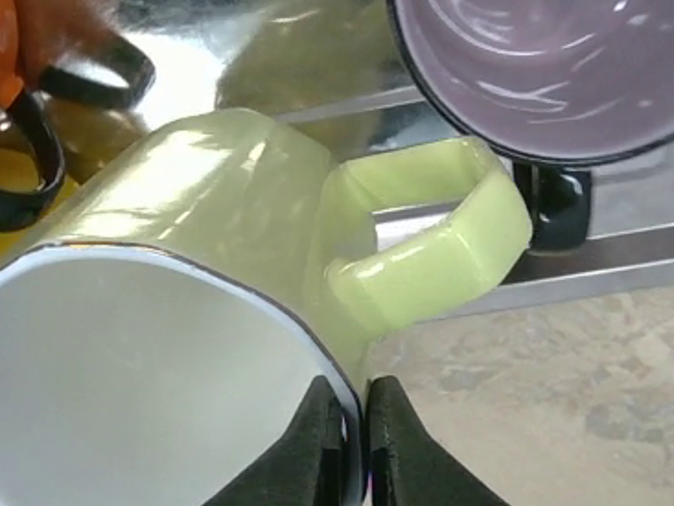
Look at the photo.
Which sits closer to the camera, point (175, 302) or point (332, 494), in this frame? point (332, 494)
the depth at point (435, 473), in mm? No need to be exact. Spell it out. eighty-nine millimetres
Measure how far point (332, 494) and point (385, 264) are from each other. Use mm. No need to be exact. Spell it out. sixty-six millimetres
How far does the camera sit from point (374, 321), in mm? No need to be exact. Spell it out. one hundred forty-nine millimetres
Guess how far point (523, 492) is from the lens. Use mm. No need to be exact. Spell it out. three hundred forty-three millimetres
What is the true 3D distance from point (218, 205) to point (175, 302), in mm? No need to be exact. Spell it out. forty-eight millimetres
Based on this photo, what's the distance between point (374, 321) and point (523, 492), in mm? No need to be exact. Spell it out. two hundred thirty-five millimetres
